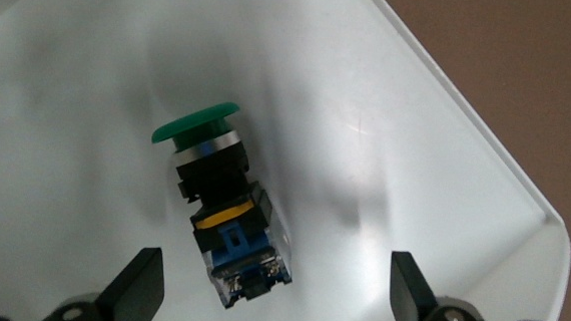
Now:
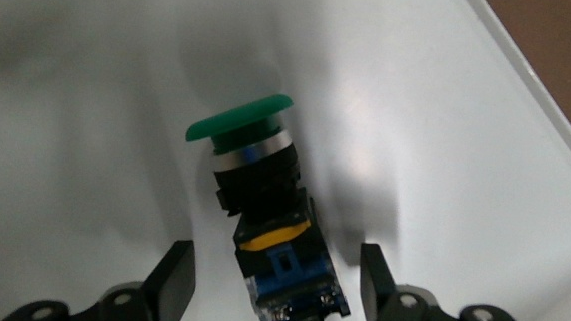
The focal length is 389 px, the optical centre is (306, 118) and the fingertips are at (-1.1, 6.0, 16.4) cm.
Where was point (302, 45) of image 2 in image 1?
[251, 61]
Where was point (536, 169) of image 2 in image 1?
[460, 158]
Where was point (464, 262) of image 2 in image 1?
[404, 238]
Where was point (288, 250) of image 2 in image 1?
[236, 227]
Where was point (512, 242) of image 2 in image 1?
[445, 219]
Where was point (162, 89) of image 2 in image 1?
[135, 102]
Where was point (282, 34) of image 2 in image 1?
[234, 53]
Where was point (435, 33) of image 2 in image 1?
[362, 46]
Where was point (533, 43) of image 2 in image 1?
[445, 54]
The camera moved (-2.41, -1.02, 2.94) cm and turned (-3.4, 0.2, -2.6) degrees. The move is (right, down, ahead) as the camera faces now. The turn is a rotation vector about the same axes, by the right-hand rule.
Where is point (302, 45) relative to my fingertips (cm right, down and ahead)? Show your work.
Match in image 1: (251, 61)
Lens distortion: small
Without the rotation = (251, 61) rotated by (3.4, -0.2, 2.6) degrees = (252, 35)
Shift in x = 252 - 302 = -50 px
Pixels from centre = 252 - 306 = -54 px
Depth = (focal length * move right - pixels from centre * move ahead) / shift = (389 * (-2.41) - (-54) * 2.94) / (-50) = (-937.49 - (-158.76)) / (-50) = -778.73 / (-50) = 15.6 cm
Right of the camera = (x - centre x) * depth / focal length = (302 - 306) * 15.6 / 389 = -0.2 cm
Down from the camera = (y - centre y) * depth / focal length = (45 - 118) * 15.6 / 389 = -2.9 cm
From the fingertips = (right, down, depth) - fingertips = (-0.2, -2.9, 15.6) - (-1.1, 6.0, 16.4) = (0.9, -8.9, -0.8) cm
Between the fingers? no
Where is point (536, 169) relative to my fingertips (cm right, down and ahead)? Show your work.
Match in image 1: (460, 158)
Lens distortion: small
Without the rotation = (460, 158) rotated by (3.4, -0.2, 2.6) degrees = (456, 142)
Shift in x = 456 - 536 = -80 px
Pixels from centre = 456 - 306 = 150 px
Depth = (focal length * move right - pixels from centre * move ahead) / shift = (389 * (-2.41) - 150 * 2.94) / (-80) = (-937.49 - 441) / (-80) = -1378.49 / (-80) = 17.2 cm
Right of the camera = (x - centre x) * depth / focal length = (536 - 306) * 17.2 / 389 = 10.2 cm
Down from the camera = (y - centre y) * depth / focal length = (169 - 118) * 17.2 / 389 = 2.3 cm
From the fingertips = (right, down, depth) - fingertips = (10.2, 2.3, 17.2) - (-1.1, 6.0, 16.4) = (11.3, -3.7, 0.8) cm
Between the fingers? no
